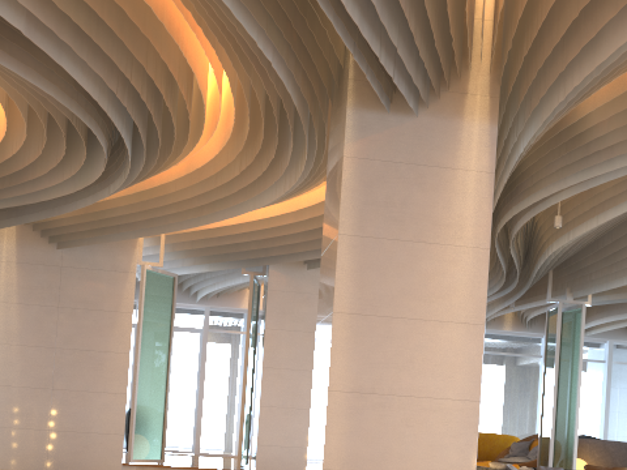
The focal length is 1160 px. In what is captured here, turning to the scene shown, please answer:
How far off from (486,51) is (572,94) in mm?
1052

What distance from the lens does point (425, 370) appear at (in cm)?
924

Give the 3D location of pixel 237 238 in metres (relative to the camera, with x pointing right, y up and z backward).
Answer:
(-1.17, -0.07, -18.38)

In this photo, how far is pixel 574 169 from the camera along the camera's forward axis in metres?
11.3

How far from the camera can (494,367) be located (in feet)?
88.1

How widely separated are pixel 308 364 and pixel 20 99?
8145mm

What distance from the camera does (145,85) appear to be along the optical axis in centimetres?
1046

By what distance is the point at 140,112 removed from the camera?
11.1m

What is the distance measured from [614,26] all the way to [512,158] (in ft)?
11.2

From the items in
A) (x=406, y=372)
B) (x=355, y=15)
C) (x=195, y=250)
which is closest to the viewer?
(x=355, y=15)

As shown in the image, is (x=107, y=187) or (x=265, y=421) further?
(x=265, y=421)

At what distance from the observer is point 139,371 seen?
61.9 ft

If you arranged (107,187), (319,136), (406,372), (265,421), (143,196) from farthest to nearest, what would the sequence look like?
(265,421), (143,196), (107,187), (319,136), (406,372)

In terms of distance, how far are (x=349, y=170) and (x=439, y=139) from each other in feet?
2.59

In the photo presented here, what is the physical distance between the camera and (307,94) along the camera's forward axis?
968cm

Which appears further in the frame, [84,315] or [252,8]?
[84,315]

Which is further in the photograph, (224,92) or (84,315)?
(84,315)

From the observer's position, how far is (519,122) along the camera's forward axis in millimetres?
10073

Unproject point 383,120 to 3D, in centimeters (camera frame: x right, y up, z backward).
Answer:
(57, 91, -952)

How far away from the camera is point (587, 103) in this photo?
10472 millimetres

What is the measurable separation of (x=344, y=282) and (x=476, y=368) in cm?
128

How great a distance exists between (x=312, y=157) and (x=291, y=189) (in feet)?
4.39

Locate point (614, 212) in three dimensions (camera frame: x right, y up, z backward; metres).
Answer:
(3.33, 0.27, -12.76)
